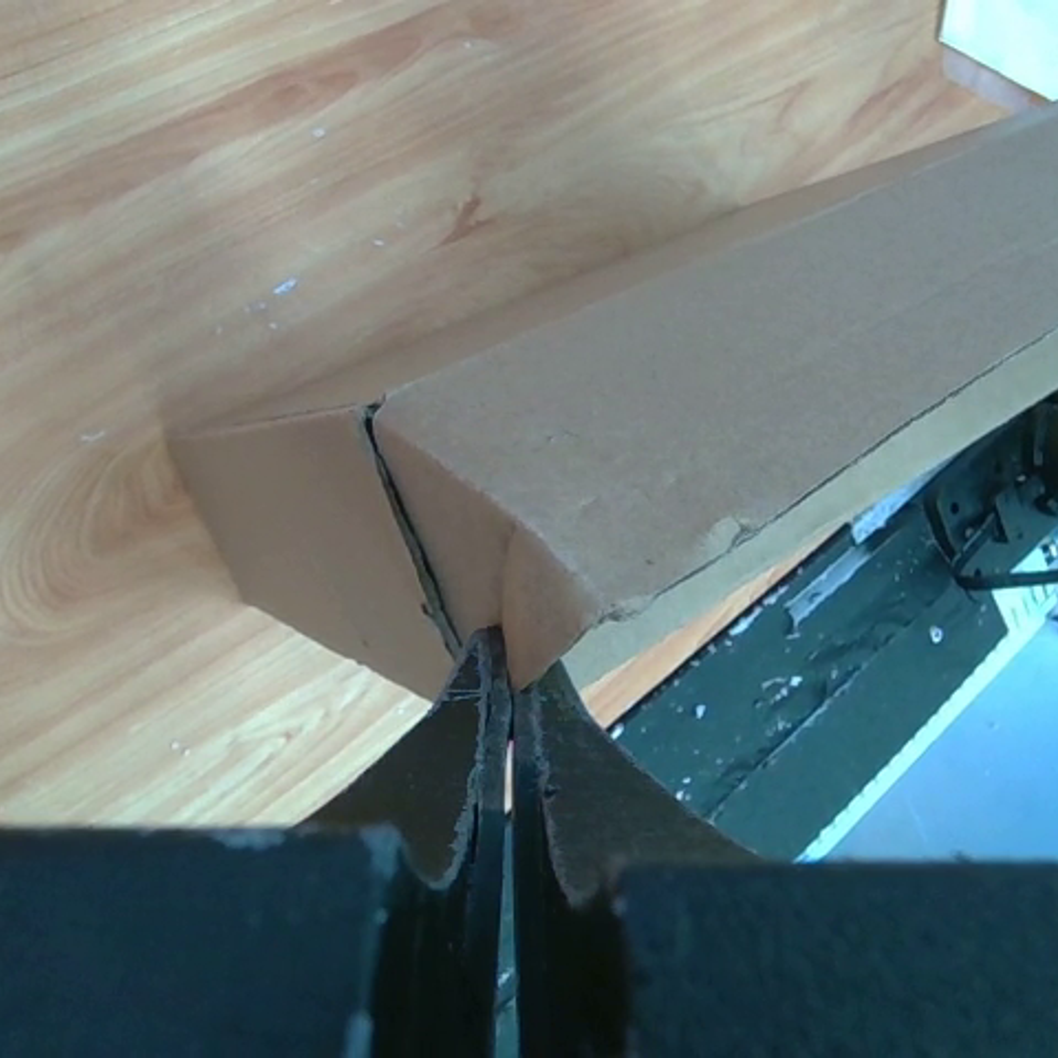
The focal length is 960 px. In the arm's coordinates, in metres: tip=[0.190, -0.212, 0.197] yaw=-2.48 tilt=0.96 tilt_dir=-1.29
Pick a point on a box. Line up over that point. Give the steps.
Box: at (569, 463)
Spot straight below the gripper: (308, 591)
Offset right in the picture ≈ 0.002 m
Offset up in the picture ≈ 0.029 m
Picture right, in the arm's axes = (cos(yaw), sin(yaw)) = (cos(-2.48), sin(-2.48)) = (-0.789, -0.614)
Picture up, in the arm's axes = (-sin(yaw), cos(yaw)) = (0.614, -0.789)
Move = offset right × picture right + offset up × picture up = 0.002 × (-0.789, -0.614) + 0.029 × (0.614, -0.789) = (0.016, -0.024) m
Goal = tip + move = (0.190, -0.212) + (0.016, -0.024) = (0.206, -0.236) m
Distance to move = √(0.016² + (-0.024)²) = 0.029 m
Lined up before moving (within 0.02 m)? 0.029 ≥ 0.02, so no
